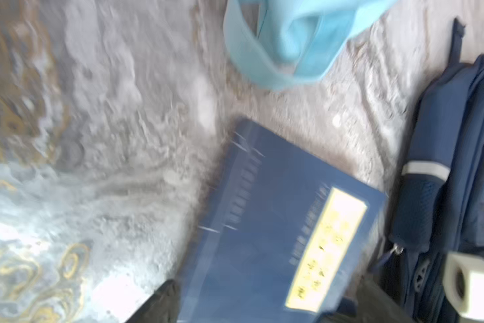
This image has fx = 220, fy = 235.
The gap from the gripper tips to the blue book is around 0.064 m.
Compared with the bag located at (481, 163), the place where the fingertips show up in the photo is lower.
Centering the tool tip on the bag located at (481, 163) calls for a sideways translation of 0.217 m right.
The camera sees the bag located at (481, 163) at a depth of 0.222 m.
